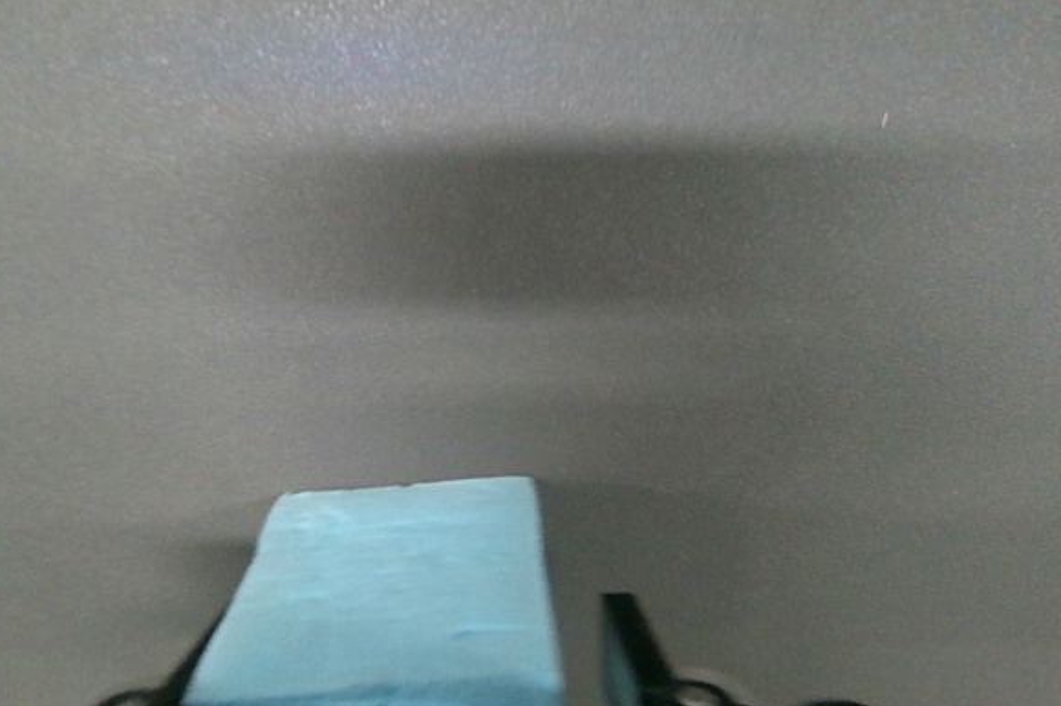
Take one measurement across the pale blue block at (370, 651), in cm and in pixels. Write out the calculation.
Actual span ~ 5.6 cm
Edge pixels: (204, 657), (555, 645)
Span in the image = sqrt((555 - 204)**2 + (657 - 645)**2) = 351 px
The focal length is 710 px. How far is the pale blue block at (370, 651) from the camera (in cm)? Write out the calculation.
Distance from the camera = focal length * actual span / span in the image = 710 * 5.6 / 351 = 11.3 cm
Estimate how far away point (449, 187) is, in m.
0.136
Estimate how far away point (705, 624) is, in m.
0.172
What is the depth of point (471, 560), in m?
0.129
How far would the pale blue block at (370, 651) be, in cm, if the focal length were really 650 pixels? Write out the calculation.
Distance from the camera = focal length * actual span / span in the image = 650 * 5.6 / 351 = 10.4 cm
